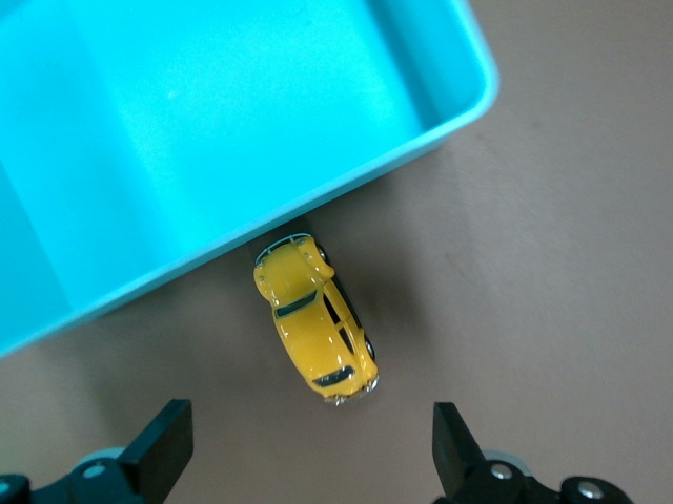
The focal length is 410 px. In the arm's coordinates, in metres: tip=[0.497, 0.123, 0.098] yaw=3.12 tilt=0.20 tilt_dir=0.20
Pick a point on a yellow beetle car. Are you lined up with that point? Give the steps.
Yellow beetle car: at (321, 333)
Going straight down, the gripper lands at: (347, 345)
Gap right in the image ≈ -0.014 m
Gap up in the image ≈ 0.009 m
Image right, in the arm's axes = (cos(yaw), sin(yaw)) = (cos(3.12), sin(3.12)) = (-1.000, 0.022)
Image up, in the arm's axes = (-sin(yaw), cos(yaw)) = (-0.022, -1.000)
Move = gap right * image right + gap up * image up = -0.014 * (-1.000, 0.022) + 0.009 * (-0.022, -1.000) = (0.014, -0.009) m
Goal = tip + move = (0.497, 0.123) + (0.014, -0.009) = (0.511, 0.114) m
Distance to move = sqrt(0.014^2 + (-0.009)^2) = 0.017 m
Lined up (within 0.02 m)? 0.017 < 0.02, so yes
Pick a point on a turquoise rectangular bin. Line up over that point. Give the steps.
Turquoise rectangular bin: at (171, 128)
Going straight down, the gripper lands at: (347, 345)
Gap right in the image ≈ -0.124 m
Gap up in the image ≈ 0.136 m
Image right, in the arm's axes = (cos(yaw), sin(yaw)) = (cos(3.12), sin(3.12)) = (-1.000, 0.022)
Image up, in the arm's axes = (-sin(yaw), cos(yaw)) = (-0.022, -1.000)
Move = gap right * image right + gap up * image up = -0.124 * (-1.000, 0.022) + 0.136 * (-0.022, -1.000) = (0.121, -0.139) m
Goal = tip + move = (0.497, 0.123) + (0.121, -0.139) = (0.618, -0.016) m
Distance to move = sqrt(0.121^2 + (-0.139)^2) = 0.184 m
Already lined up (within 0.02 m)? 0.184 >= 0.02, so no
